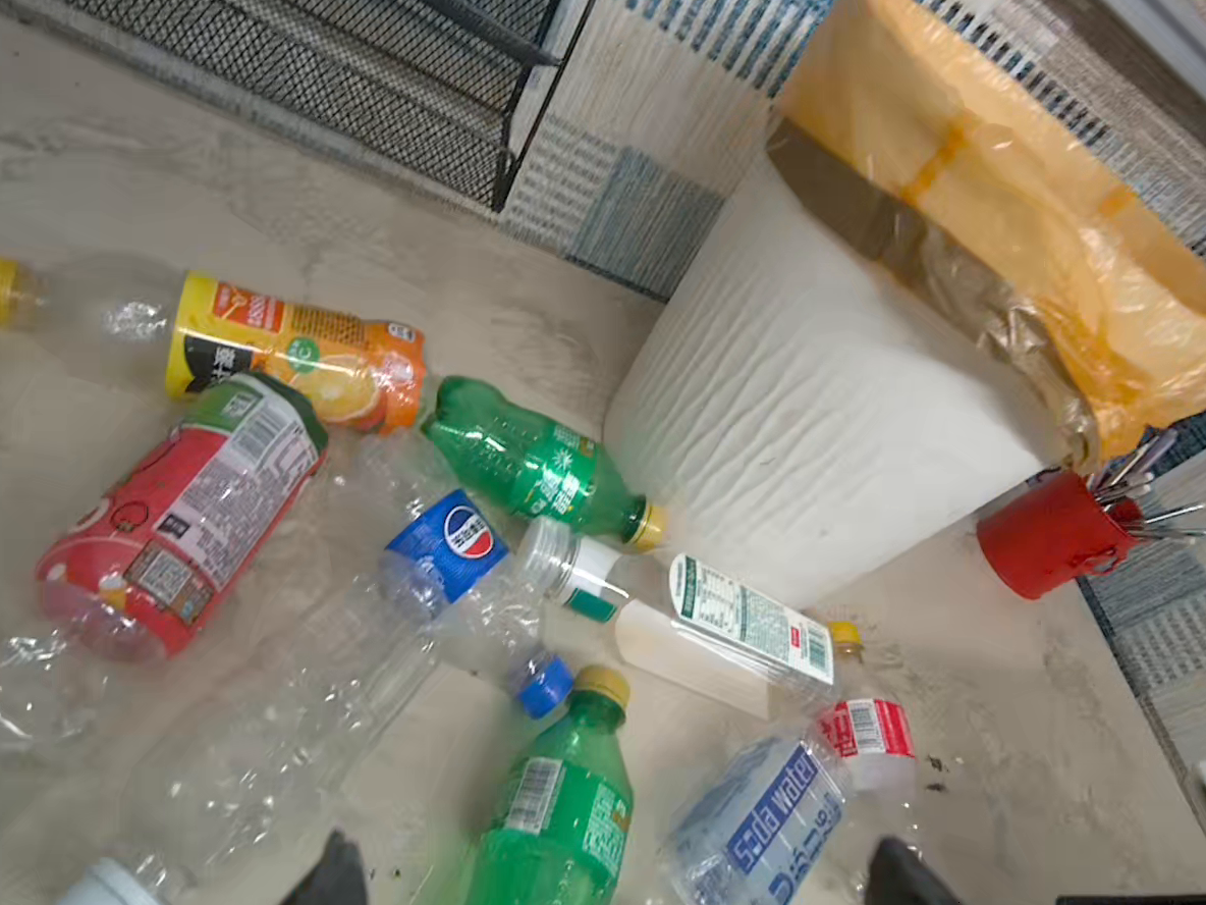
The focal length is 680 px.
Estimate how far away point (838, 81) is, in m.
0.311
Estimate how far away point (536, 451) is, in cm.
39.6
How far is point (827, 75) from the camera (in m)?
0.318
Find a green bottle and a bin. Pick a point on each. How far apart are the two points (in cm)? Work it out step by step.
Green bottle: pixel (542, 893), depth ~ 27.1 cm
Bin: pixel (797, 397), depth ~ 36.3 cm
Gap across the image ~ 23.1 cm
Depth gap = 36.3 - 27.1 = 9.2 cm
Distance = sqrt(gap across the image**2 + depth gap**2) = sqrt(23.1**2 + 9.2**2) = 24.9 cm
